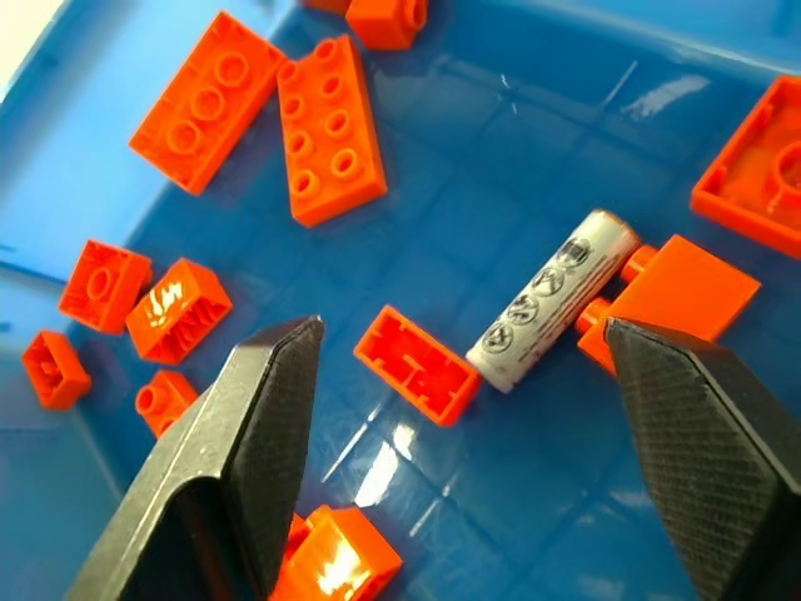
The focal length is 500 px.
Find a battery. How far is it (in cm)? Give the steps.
Location: (551, 301)
Edge pixels: (483, 377), (621, 222)
Size in the image = √((621 − 483)² + (377 − 222)²) = 208 px
Physical size ≈ 5.0 cm
Distance = focal length × physical size ÷ size in the image = 500 × 5.0 ÷ 208 = 12.0 cm
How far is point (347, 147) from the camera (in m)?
0.162
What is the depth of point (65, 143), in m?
0.178
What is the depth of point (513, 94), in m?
0.149
